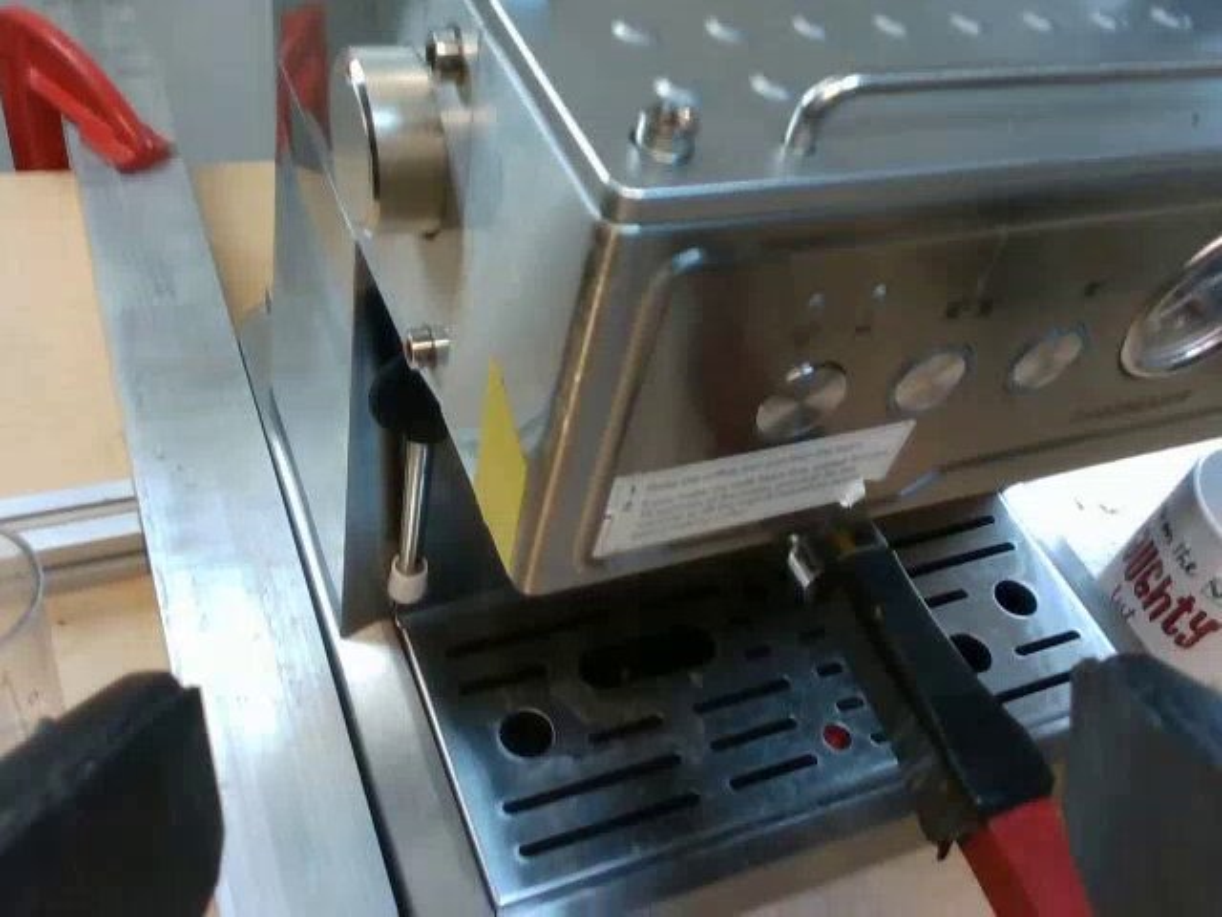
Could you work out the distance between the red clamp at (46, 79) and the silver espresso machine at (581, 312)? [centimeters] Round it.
It's about 51 cm.

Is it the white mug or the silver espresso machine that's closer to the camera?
The silver espresso machine sits closer.

